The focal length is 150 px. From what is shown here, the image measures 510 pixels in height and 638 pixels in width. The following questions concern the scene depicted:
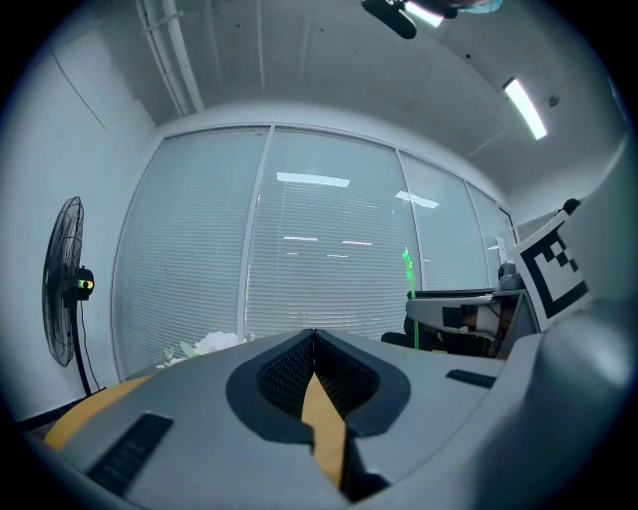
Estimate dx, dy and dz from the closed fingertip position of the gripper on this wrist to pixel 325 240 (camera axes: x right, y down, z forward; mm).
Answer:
(27, -138, 748)

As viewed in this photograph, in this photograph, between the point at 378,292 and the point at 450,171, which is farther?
the point at 450,171

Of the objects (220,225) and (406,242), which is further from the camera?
(406,242)

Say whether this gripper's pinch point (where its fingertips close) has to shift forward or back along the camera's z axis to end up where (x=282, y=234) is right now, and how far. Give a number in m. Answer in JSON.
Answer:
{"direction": "forward", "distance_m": 0.714}

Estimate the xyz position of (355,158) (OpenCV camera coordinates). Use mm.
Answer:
(280, -754, 1040)

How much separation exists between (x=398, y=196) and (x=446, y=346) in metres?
1.044

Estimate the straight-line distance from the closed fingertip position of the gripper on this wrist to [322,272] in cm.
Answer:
70.7

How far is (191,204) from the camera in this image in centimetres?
76.0

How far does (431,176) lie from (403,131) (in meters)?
0.630

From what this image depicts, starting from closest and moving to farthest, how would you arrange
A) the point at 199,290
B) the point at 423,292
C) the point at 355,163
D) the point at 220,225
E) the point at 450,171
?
the point at 423,292 < the point at 199,290 < the point at 220,225 < the point at 355,163 < the point at 450,171

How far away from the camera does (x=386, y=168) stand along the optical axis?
42.35 inches

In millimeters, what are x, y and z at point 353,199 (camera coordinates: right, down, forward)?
(224, -369, 949)

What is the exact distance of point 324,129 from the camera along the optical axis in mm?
1038

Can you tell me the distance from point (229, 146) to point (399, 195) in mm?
1340

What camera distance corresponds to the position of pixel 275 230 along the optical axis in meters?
0.821

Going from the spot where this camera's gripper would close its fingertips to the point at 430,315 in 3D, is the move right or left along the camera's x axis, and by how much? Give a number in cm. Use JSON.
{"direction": "right", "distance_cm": 9.4}

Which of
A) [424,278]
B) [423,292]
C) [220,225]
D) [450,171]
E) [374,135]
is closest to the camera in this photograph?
[423,292]

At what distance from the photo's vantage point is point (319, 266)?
82.1 cm

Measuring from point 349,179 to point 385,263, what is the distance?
0.621 m

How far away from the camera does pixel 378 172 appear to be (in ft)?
3.437

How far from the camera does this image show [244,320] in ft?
2.280

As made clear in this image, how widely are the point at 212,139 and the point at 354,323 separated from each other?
1676 millimetres

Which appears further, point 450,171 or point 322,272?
point 450,171

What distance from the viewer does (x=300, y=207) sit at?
87.4cm

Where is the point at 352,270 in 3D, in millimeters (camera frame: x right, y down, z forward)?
(188, 87, 846)

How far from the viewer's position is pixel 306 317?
75.1 cm

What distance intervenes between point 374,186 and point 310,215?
21.24 inches
